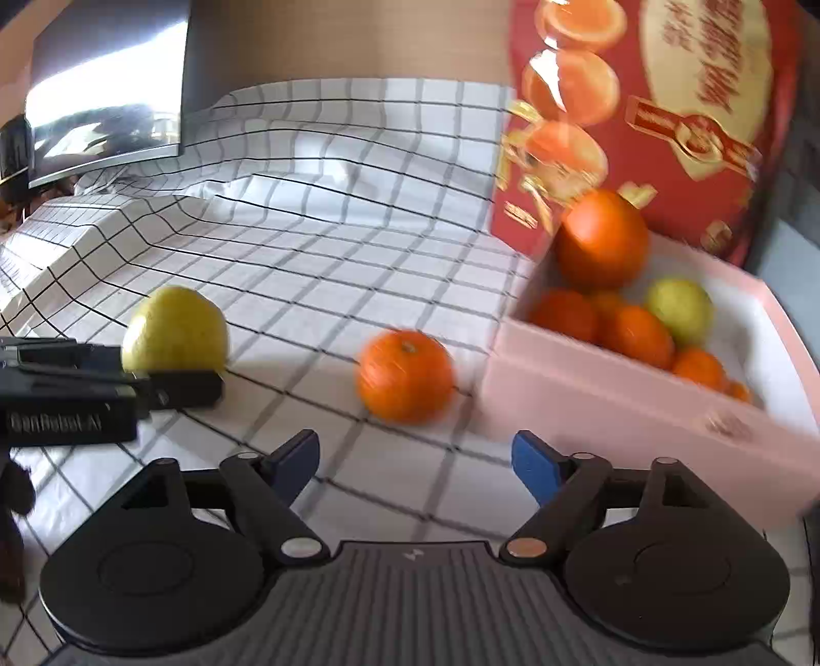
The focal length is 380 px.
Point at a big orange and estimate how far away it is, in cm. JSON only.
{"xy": [405, 382], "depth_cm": 16.7}
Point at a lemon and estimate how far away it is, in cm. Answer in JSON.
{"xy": [178, 329], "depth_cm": 15.7}
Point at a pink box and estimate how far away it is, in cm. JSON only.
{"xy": [582, 396], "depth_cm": 14.2}
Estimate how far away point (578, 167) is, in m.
0.27
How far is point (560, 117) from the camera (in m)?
0.26
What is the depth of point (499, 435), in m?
0.17
